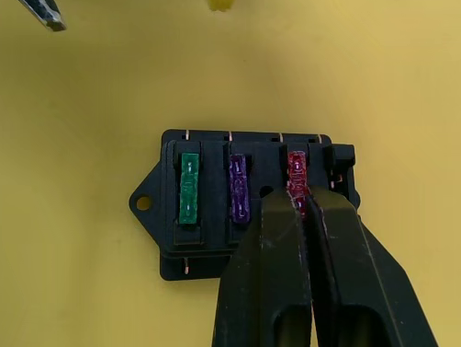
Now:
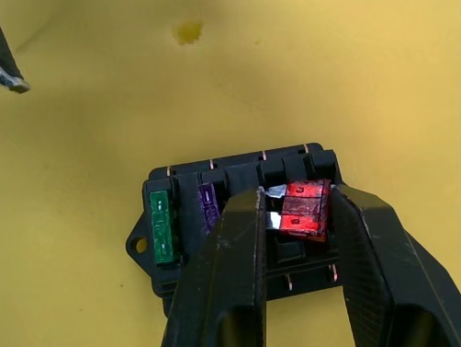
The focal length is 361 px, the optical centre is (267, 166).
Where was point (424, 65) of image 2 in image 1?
[430, 85]
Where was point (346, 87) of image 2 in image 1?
[361, 90]
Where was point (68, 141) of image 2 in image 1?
[81, 82]
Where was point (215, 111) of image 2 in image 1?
[236, 85]
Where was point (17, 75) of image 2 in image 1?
moved
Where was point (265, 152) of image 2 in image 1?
[282, 134]
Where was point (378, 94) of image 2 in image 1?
[387, 102]
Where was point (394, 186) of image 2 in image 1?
[388, 189]
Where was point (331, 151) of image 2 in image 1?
[351, 146]
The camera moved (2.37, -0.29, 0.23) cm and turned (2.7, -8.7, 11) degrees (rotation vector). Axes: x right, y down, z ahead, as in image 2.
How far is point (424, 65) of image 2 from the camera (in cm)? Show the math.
In image 1: (430, 85)
Lens distortion: small
Corrected for the turn = (430, 85) rotated by (-2.7, 8.7, -11) degrees = (480, 60)
Parallax in x = 480 - 424 = 56 px
Pixels from centre = 480 - 267 = 213 px
Depth = (focal length * move right - pixels from centre * move ahead) / parallax = (361 * 2.37 - 213 * 0.23) / 56 = (855.57 - 48.99) / 56 = 806.58 / 56 = 14.4 cm
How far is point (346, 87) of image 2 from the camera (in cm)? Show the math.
In image 1: (361, 90)
Lens distortion: small
Corrected for the turn = (361, 90) rotated by (-2.7, 8.7, -11) degrees = (405, 82)
Parallax in x = 405 - 346 = 59 px
Pixels from centre = 405 - 267 = 138 px
Depth = (focal length * move right - pixels from centre * move ahead) / parallax = (361 * 2.37 - 138 * 0.23) / 59 = (855.57 - 31.74) / 59 = 823.83 / 59 = 14.0 cm
